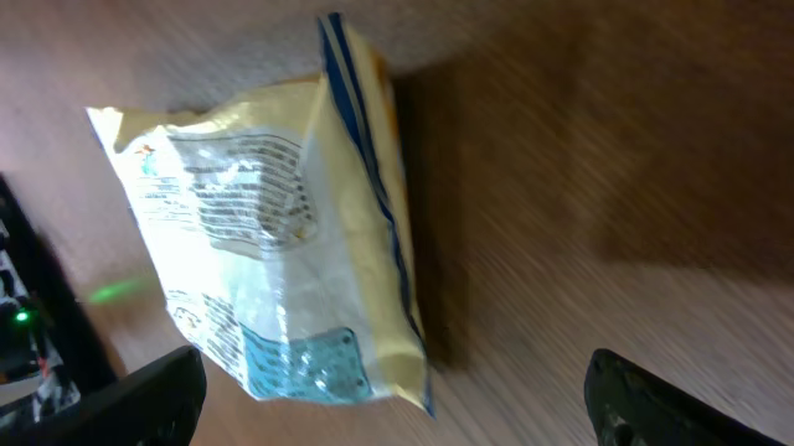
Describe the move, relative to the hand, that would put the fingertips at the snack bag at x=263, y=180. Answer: left: 40 millimeters, up: 31 millimeters and forward: 47 millimeters
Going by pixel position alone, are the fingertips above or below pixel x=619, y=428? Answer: above
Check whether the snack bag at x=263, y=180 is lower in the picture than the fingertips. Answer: no
